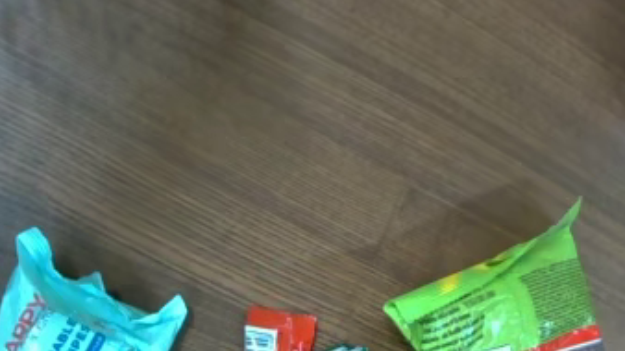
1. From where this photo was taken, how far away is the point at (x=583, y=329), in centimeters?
That's 31.1 cm.
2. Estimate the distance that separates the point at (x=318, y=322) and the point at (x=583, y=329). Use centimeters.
About 14.4 cm apart.
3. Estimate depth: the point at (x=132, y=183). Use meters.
0.295 m from the camera.
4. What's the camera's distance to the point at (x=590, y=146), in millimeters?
378 mm, roughly.
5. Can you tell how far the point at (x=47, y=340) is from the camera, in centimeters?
23.9 cm from the camera.
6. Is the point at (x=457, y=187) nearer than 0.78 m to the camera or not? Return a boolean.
True
